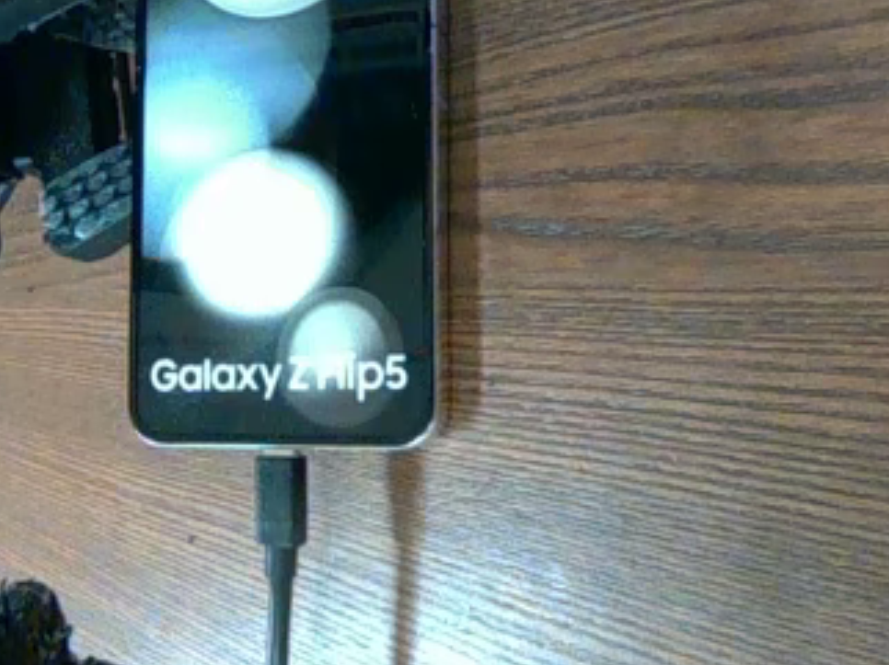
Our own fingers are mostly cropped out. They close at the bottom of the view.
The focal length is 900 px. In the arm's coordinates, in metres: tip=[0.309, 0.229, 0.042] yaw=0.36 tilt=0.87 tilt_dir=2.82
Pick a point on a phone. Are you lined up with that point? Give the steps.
Phone: at (288, 48)
Where the gripper would land if lowered straight down: (743, 563)
Gap right in the image ≈ -0.085 m
Gap up in the image ≈ 0.093 m
Image right, in the arm's axes = (cos(yaw), sin(yaw)) = (cos(0.36), sin(0.36)) = (0.936, 0.352)
Image up, in the arm's axes = (-sin(yaw), cos(yaw)) = (-0.352, 0.936)
Move = gap right * image right + gap up * image up = -0.085 * (0.936, 0.352) + 0.093 * (-0.352, 0.936) = (-0.112, 0.057) m
Goal = tip + move = (0.309, 0.229) + (-0.112, 0.057) = (0.197, 0.286) m
Length of the move = sqrt((-0.112)^2 + 0.057^2) = 0.126 m
Lined up (within 0.02 m)? 0.126 >= 0.02, so no
